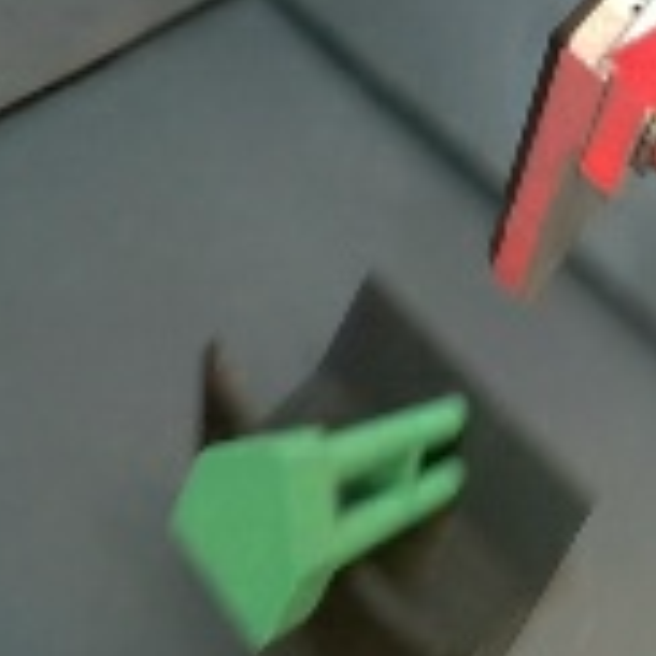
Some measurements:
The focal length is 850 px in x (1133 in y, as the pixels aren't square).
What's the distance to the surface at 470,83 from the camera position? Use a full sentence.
Looking through the camera, the surface at 470,83 is about 19.2 inches away.
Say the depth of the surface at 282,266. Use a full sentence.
Looking through the camera, the surface at 282,266 is about 17.0 inches away.
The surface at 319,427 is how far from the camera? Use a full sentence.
Looking through the camera, the surface at 319,427 is about 14.9 inches away.
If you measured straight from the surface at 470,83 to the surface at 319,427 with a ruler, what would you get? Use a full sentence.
The real-world distance between the surface at 470,83 and the surface at 319,427 is approximately 7.8 inches.
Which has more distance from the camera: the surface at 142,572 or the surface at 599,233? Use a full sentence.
As for the surface at 599,233 and the surface at 142,572, the farther away is the surface at 599,233.
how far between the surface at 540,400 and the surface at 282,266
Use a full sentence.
A string stretched from the surface at 540,400 to the surface at 282,266 would measure 5.3 inches.
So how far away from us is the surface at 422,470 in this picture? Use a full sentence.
The depth of the surface at 422,470 is 14.7 inches.
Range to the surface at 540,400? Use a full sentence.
In camera coordinates, the surface at 540,400 has a depth of 16.4 inches.
